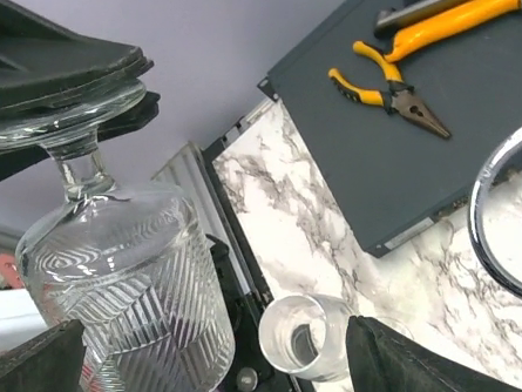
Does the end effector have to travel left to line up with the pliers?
No.
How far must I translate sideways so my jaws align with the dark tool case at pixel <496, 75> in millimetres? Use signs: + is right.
+246
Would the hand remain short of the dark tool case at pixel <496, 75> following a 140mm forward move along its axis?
Yes.
